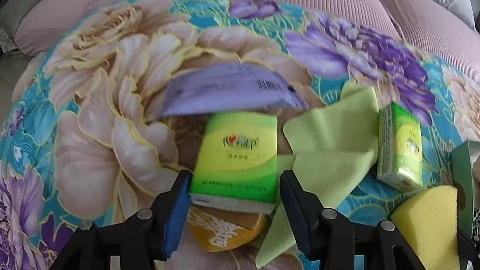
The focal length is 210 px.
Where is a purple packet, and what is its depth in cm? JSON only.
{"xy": [225, 87], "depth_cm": 13.6}
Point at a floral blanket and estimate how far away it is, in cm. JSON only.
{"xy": [81, 146], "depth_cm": 15.2}
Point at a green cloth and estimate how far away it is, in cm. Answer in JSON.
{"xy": [334, 140], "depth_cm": 14.6}
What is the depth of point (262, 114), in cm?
13.5
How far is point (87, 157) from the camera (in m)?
0.148
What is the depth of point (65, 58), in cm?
21.5
